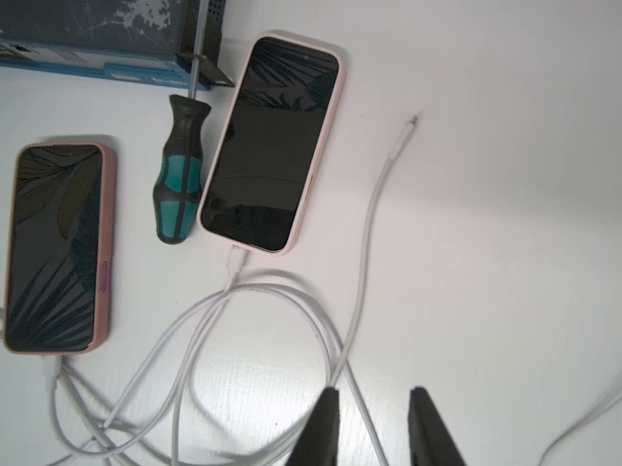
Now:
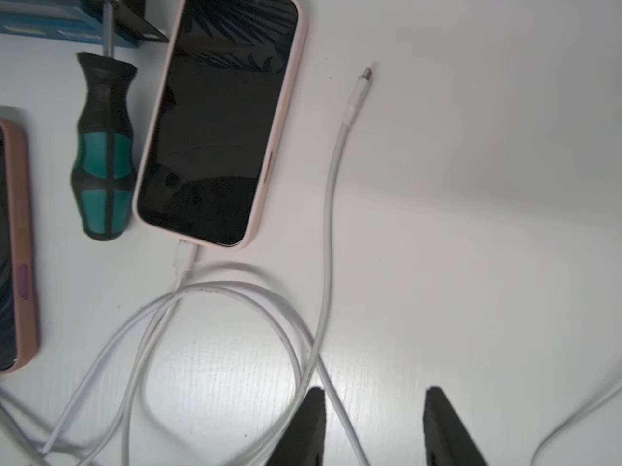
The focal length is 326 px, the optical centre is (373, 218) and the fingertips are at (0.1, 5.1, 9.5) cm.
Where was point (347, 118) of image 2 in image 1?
[393, 153]
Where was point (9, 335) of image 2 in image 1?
[88, 321]
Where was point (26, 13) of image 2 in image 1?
[130, 65]
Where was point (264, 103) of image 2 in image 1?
[307, 136]
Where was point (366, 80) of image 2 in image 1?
[412, 125]
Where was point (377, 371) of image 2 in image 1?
[396, 373]
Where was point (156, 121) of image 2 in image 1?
[220, 148]
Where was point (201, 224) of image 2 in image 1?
[251, 232]
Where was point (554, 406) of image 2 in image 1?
[559, 411]
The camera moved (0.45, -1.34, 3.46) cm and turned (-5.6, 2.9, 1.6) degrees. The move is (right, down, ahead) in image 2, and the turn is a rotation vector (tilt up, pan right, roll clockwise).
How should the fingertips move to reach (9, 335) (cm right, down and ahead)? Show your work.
Match in image 1: (88, 321)
Lens distortion: small
Corrected for the turn = (88, 321) rotated by (5.6, -2.9, -1.6) degrees = (69, 299)
Parallax in x = 69 - 9 = 60 px
Pixels from centre = 69 - 373 = -304 px
Depth = (focal length × move right - pixels from centre × move ahead) / parallax = (326 × 0.45 - (-304) × 3.46) / 60 = (146.7 - (-1051.84)) / 60 = 1198.54 / 60 = 20.0 cm
Right of the camera ≈ -22.4 cm
Down from the camera ≈ 6.8 cm
From the fingertips = (right, down, depth) - fingertips = (-22.4, 6.8, 20.0) - (0.1, 5.1, 9.5) = (-22.5, 1.7, 10.5) cm
Between the fingers? no
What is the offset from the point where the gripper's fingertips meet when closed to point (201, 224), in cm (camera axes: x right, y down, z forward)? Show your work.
Match in image 1: (251, 232)
Lens distortion: small
Corrected for the turn = (251, 232) rotated by (5.6, -2.9, -1.6) degrees = (232, 204)
Parallax in x = 232 - 201 = 31 px
Pixels from centre = 232 - 373 = -141 px
Depth = (focal length × move right - pixels from centre × move ahead) / parallax = (326 × 0.45 - (-141) × 3.46) / 31 = (146.7 - (-487.86)) / 31 = 634.56 / 31 = 20.5 cm
Right of the camera = (x - centre x) × depth / focal length = (201 - 373) × 20.5 / 326 = -10.8 cm
Down from the camera = (y - centre y) × depth / focal length = (224 - 218) × 20.5 / 326 = 0.4 cm
From the fingertips = (right, down, depth) - fingertips = (-10.8, 0.4, 20.5) - (0.1, 5.1, 9.5) = (-10.9, -4.7, 11.0) cm
Between the fingers? no
